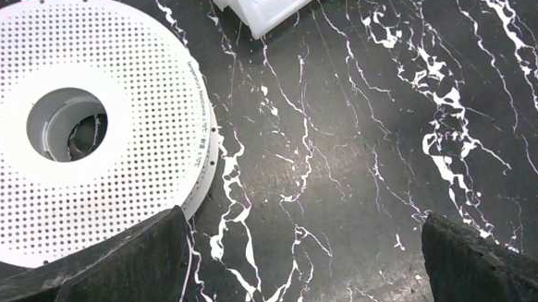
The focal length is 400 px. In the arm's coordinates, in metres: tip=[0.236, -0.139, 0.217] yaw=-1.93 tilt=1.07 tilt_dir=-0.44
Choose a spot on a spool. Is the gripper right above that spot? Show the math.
Spool: at (135, 84)
Spot straight below the gripper: (273, 235)
Error right in the image ≈ -0.105 m
Error up in the image ≈ 0.107 m
Image right, in the arm's axes = (cos(yaw), sin(yaw)) = (cos(-1.93), sin(-1.93)) = (-0.352, -0.936)
Image up, in the arm's axes = (-sin(yaw), cos(yaw)) = (0.936, -0.352)
Move = error right × image right + error up × image up = -0.105 × (-0.352, -0.936) + 0.107 × (0.936, -0.352) = (0.137, 0.061) m
Goal = tip + move = (0.236, -0.139) + (0.137, 0.061) = (0.373, -0.078) m
Distance to move = √(0.137² + 0.061²) = 0.150 m
Lined up (within 0.02 m)? 0.150 ≥ 0.02, so no
